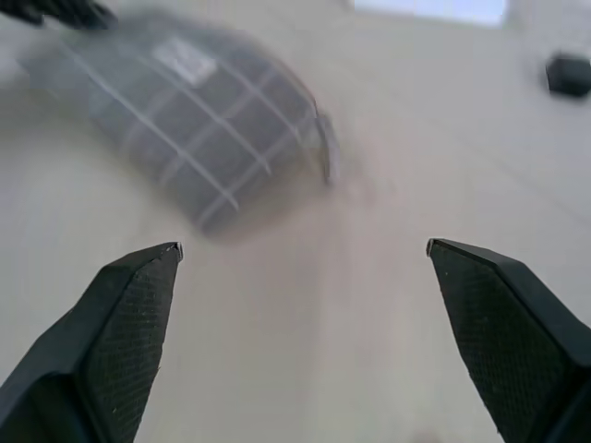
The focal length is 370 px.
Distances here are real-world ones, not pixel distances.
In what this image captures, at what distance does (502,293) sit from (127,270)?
0.075 meters

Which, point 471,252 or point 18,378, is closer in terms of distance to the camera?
point 18,378

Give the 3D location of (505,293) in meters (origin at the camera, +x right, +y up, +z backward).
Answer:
(0.041, -0.014, -0.068)

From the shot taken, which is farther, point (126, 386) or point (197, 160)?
point (197, 160)

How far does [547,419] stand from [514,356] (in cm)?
1.1

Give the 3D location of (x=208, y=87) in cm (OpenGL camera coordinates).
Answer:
(-6.0, 9.7, -26.2)

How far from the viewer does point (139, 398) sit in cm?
7.2

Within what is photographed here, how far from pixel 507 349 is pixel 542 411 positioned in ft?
0.037

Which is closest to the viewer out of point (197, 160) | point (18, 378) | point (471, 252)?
point (18, 378)

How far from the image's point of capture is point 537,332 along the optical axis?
61mm

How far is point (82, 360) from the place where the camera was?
56 mm

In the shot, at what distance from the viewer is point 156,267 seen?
86mm

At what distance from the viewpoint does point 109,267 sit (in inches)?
3.03

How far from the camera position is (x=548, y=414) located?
0.060 metres

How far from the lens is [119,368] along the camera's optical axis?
64 millimetres

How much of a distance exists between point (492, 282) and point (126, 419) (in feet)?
0.247

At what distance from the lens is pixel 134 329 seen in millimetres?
71

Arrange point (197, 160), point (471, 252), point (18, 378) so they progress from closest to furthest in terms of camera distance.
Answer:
1. point (18, 378)
2. point (471, 252)
3. point (197, 160)

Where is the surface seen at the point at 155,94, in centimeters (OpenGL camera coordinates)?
(-9.6, 9.0, -25.7)

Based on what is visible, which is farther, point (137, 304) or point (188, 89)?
point (188, 89)

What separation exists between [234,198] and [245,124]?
5.5 centimetres

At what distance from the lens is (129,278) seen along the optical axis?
0.072 meters
